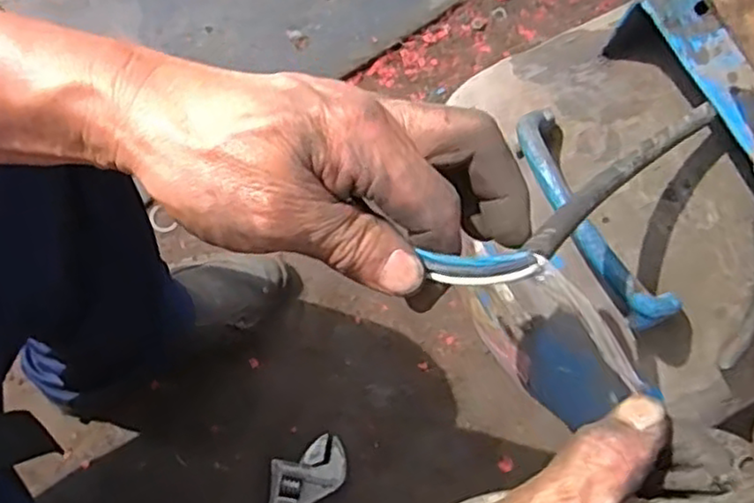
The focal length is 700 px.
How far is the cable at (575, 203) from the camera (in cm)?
29.4
